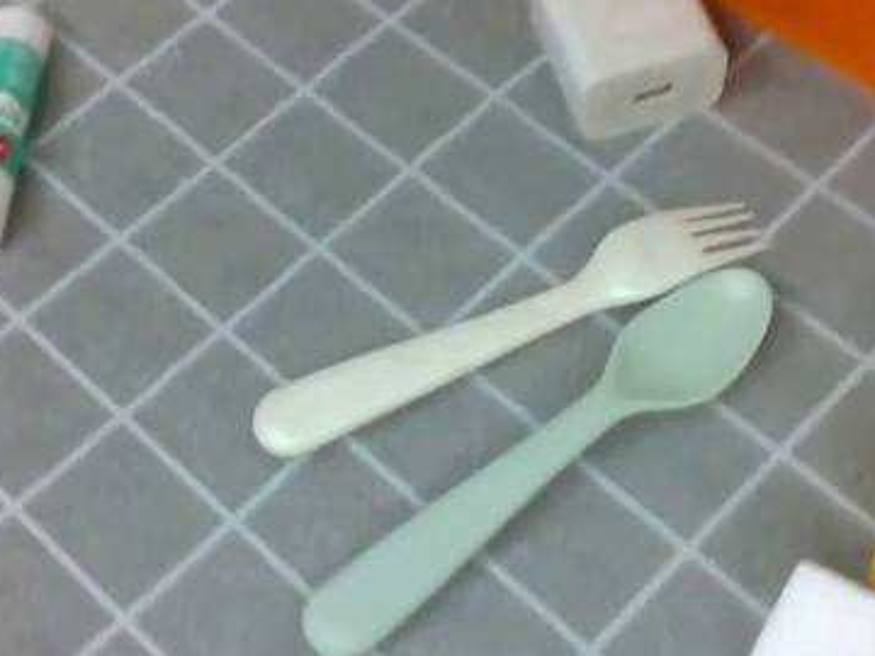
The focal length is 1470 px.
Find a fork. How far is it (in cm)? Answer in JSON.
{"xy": [499, 336], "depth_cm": 42.4}
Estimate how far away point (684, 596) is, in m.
0.390
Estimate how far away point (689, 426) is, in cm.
41.2
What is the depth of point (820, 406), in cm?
41.3
